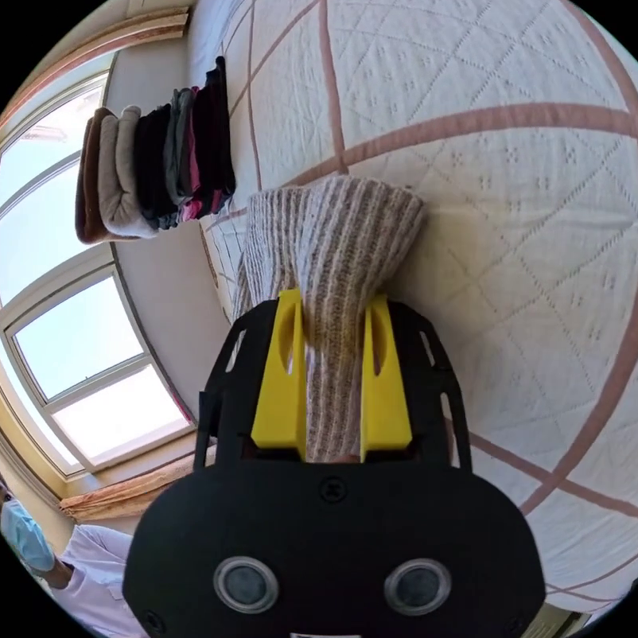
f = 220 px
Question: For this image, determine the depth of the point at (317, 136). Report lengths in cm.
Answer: About 13.2 centimeters

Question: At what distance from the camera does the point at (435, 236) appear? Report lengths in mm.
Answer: About 90 millimeters

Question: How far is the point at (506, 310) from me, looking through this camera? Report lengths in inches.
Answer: About 2.7 inches

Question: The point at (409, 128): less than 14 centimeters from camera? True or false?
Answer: True

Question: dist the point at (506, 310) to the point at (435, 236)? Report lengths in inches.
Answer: About 1.8 inches

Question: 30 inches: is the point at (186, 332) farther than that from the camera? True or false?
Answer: True

